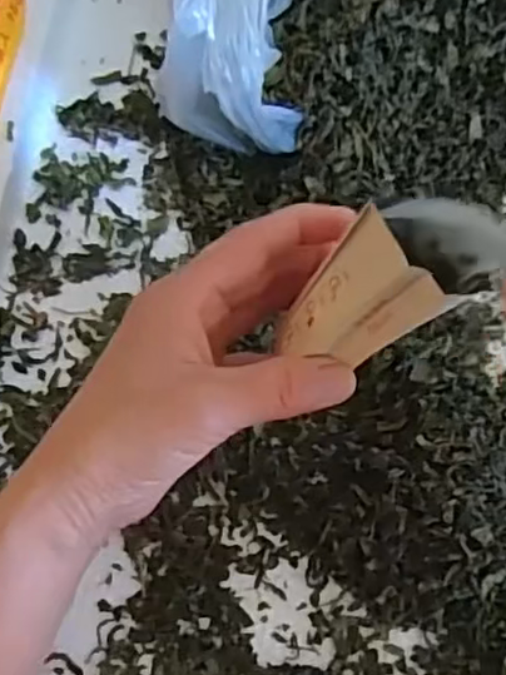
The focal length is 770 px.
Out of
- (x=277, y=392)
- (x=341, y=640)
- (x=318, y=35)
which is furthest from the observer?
(x=318, y=35)

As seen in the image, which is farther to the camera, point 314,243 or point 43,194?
point 43,194

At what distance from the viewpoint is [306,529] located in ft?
1.12

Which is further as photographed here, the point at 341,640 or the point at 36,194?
the point at 36,194

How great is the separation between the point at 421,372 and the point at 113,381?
153 millimetres

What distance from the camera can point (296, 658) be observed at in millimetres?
324

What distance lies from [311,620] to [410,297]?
0.16m

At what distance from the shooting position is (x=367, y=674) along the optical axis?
1.056ft

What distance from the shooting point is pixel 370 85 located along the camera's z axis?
388 mm

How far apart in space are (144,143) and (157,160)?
0.044ft

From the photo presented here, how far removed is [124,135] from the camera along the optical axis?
1.386ft

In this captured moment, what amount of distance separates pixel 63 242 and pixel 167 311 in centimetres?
14.0

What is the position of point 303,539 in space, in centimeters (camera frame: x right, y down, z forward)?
(2.3, 9.2, 34.0)

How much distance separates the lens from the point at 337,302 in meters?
0.27

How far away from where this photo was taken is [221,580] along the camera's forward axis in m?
0.33

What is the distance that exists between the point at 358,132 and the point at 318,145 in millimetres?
21

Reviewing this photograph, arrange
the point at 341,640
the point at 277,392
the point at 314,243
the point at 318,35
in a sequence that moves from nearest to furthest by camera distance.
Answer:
the point at 277,392, the point at 314,243, the point at 341,640, the point at 318,35

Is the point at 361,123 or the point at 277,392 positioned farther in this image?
the point at 361,123

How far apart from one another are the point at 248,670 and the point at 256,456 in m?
0.10

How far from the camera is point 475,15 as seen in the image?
0.39 m

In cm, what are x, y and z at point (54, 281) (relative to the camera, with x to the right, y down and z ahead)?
(-9.9, -2.7, 39.0)

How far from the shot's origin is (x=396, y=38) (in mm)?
386

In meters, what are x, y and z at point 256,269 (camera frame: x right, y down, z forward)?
(0.001, -0.024, 0.291)
